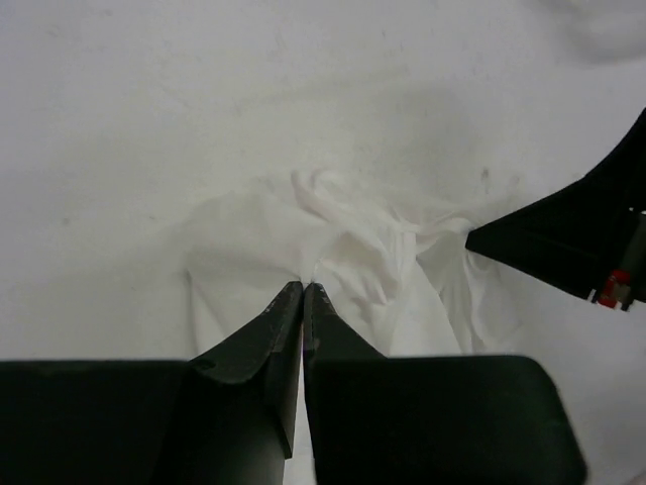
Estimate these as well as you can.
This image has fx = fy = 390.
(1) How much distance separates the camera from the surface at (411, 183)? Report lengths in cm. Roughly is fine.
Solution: 33cm
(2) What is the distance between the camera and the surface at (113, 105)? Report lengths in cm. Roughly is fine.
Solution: 29cm
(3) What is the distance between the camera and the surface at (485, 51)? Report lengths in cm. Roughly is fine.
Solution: 39cm
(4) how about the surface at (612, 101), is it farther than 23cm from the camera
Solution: Yep
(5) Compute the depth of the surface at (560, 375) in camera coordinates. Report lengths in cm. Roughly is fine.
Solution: 32cm
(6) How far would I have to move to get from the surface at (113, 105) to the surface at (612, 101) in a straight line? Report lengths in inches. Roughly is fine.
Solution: 19in
